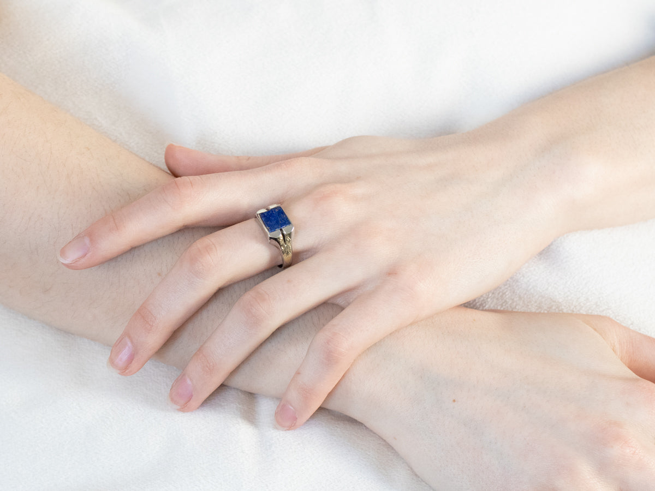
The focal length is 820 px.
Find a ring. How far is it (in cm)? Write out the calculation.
Location: (278, 230)
Endpoints: (268, 206), (290, 265)
Span in the image = sqrt((290 - 268)^2 + (265 - 206)^2) = 63 px
Actual span ≈ 2.2 cm
Depth = focal length * actual span / span in the image = 820 * 2.2 / 63 = 28.6 cm
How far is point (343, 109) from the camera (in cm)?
35.3
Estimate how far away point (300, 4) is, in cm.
36.0
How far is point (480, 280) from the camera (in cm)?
30.9
